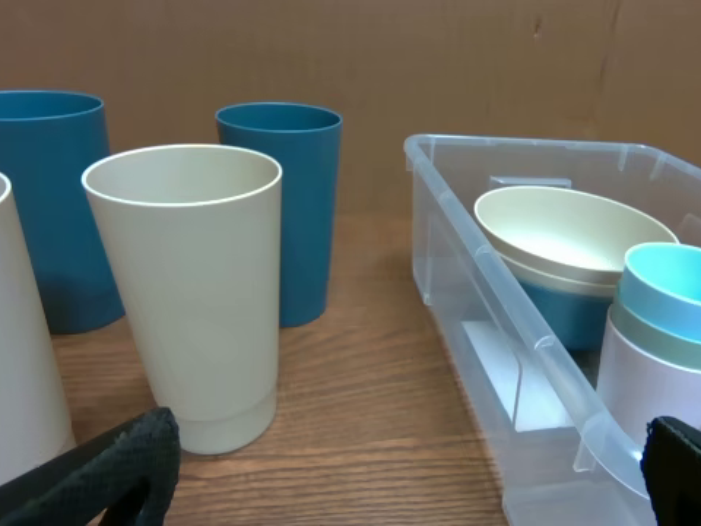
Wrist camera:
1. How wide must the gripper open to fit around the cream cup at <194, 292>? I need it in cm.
Roughly 7.7 cm.
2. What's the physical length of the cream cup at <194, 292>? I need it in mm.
My estimate is 179 mm.
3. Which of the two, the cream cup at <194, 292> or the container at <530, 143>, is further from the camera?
The container lies farther out.
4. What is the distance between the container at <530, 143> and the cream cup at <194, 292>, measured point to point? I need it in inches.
About 14.2 in, straight-line.
